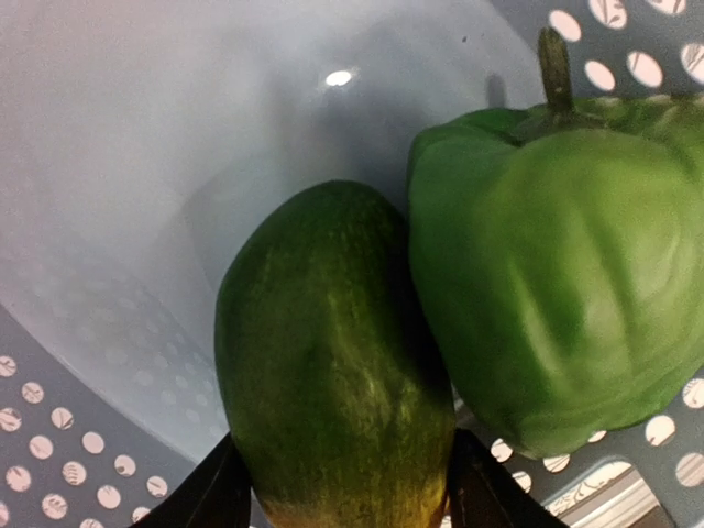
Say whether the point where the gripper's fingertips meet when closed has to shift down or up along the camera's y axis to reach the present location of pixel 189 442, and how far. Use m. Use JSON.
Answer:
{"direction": "down", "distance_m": 0.023}

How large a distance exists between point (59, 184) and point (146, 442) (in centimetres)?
10.3

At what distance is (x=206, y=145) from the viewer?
9.4cm

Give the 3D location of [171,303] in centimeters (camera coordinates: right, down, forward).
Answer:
(-5.6, 1.4, 10.9)

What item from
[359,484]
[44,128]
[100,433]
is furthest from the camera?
[100,433]

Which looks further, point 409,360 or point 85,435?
point 85,435

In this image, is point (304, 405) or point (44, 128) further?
point (44, 128)

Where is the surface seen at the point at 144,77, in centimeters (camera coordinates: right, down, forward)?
(-5.7, -5.1, 8.6)

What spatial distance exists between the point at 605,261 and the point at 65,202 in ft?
0.451

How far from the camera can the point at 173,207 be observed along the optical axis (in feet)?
0.325

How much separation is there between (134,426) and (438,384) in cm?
12.4

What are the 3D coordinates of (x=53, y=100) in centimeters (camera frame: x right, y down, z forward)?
(-9.2, -4.9, 8.5)

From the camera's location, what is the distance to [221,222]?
101 mm

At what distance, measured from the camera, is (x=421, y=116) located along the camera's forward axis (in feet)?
0.306

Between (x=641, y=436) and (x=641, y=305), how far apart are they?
0.062m

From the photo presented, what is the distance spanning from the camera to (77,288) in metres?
0.106

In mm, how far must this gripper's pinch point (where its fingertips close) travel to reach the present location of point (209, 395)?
59

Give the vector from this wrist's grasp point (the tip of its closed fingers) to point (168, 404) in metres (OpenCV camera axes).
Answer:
(-0.068, 0.003, 0.030)

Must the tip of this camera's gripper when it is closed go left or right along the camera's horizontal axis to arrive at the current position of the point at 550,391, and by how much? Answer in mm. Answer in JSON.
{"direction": "right", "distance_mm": 31}

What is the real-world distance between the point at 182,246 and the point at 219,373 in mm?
44

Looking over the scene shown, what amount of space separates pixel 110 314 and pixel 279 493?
0.274 ft

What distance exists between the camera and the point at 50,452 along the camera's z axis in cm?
8.9

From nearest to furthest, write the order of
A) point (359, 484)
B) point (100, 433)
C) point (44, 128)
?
point (359, 484) → point (44, 128) → point (100, 433)

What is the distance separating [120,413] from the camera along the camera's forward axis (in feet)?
0.407

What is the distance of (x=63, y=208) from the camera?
0.096 m

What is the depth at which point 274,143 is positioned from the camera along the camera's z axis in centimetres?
9.5

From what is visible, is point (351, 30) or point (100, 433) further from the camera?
point (100, 433)
